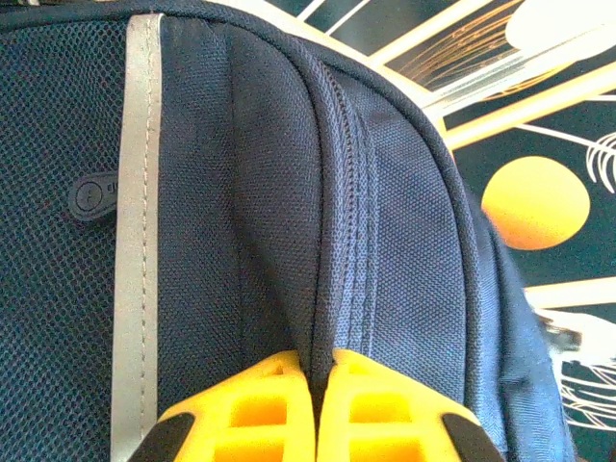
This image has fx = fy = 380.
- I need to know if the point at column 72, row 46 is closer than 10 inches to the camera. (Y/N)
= Y
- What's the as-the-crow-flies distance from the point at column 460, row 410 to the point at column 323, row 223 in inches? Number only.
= 1.8
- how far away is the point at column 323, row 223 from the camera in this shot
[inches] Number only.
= 3.5
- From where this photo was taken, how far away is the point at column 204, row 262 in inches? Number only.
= 4.0
